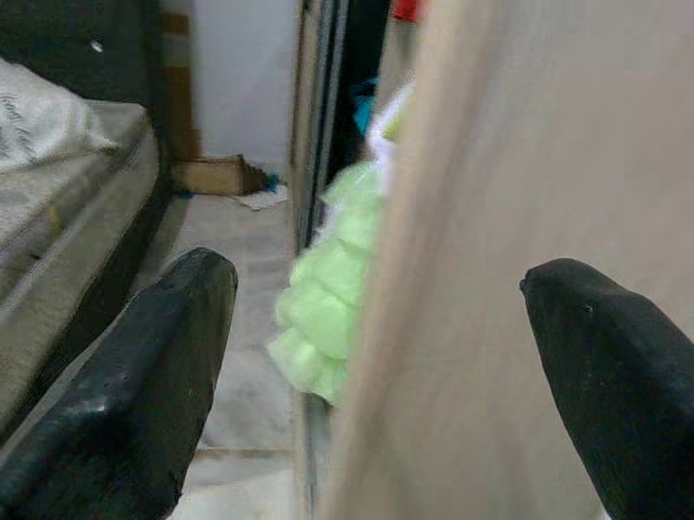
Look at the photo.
depth check: the surface at <110, 137> vs the surface at <460, 425>, which is farther
surface at <110, 137>
depth check: the surface at <643, 452> vs the surface at <76, 278>, which is farther
surface at <76, 278>
depth check: the surface at <26, 128> vs the surface at <505, 171>, which is farther
surface at <26, 128>
From the viewpoint of this shot, is the surface at <629, 192> under 10 cm away?
No.
